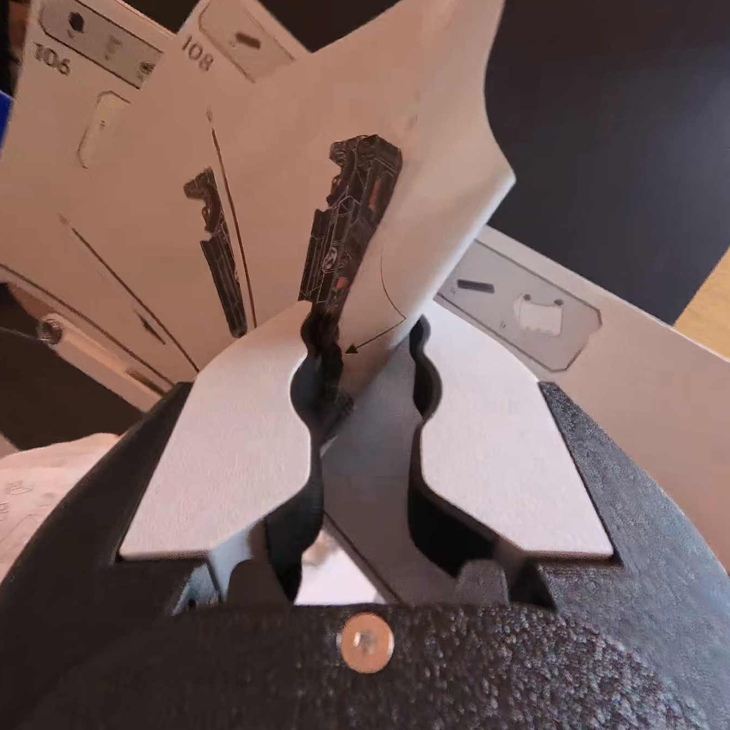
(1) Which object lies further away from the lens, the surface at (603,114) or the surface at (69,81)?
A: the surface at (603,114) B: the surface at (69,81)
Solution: B
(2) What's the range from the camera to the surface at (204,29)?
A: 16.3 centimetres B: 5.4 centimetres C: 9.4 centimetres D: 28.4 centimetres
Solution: A
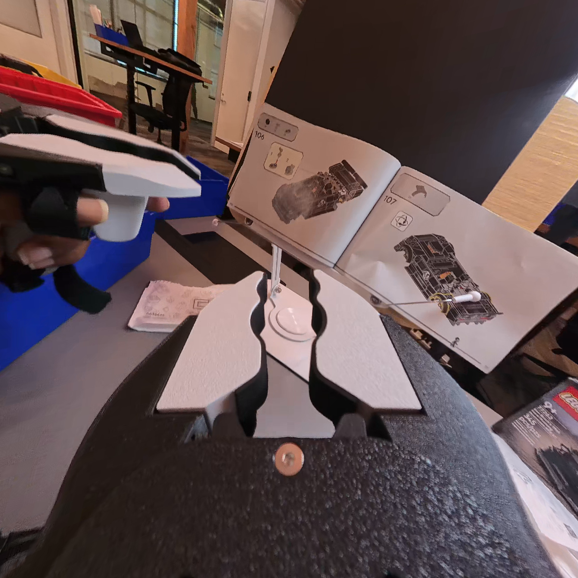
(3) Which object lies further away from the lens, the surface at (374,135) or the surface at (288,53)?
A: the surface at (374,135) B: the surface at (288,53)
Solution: B
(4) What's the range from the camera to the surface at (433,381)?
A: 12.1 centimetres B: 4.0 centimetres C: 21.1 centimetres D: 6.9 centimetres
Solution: D
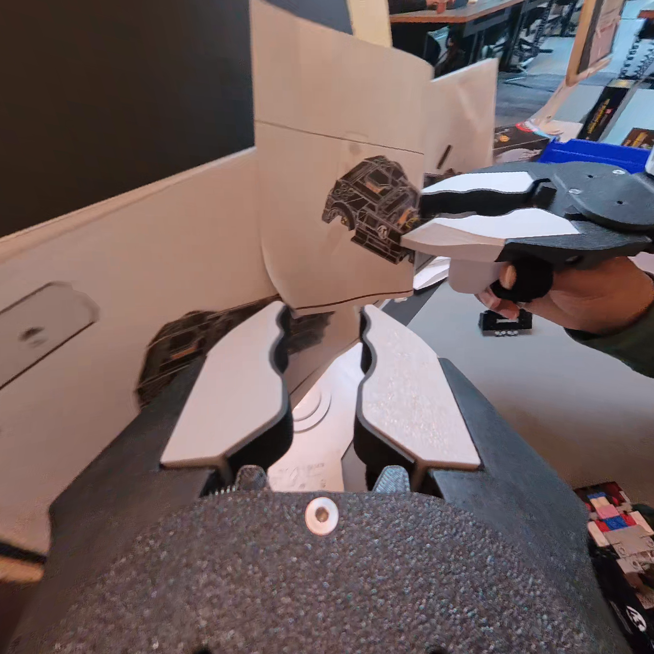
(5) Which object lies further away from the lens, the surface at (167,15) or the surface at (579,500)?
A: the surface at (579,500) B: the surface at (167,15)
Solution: A
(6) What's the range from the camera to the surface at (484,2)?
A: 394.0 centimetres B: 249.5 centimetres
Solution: B
